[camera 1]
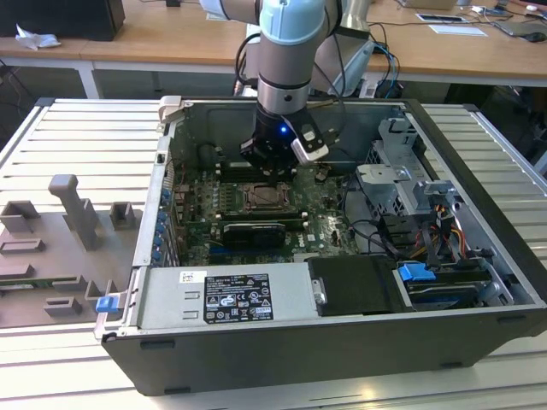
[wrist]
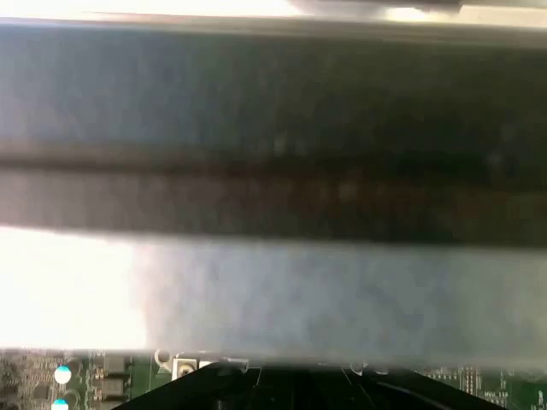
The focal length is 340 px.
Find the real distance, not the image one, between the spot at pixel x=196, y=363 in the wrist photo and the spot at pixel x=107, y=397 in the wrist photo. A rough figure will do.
45 millimetres
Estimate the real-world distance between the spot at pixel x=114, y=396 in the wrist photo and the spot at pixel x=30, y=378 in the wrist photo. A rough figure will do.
43 millimetres
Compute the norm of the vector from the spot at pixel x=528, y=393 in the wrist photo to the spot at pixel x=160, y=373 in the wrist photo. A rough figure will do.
177 millimetres
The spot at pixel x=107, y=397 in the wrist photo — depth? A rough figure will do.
159 millimetres
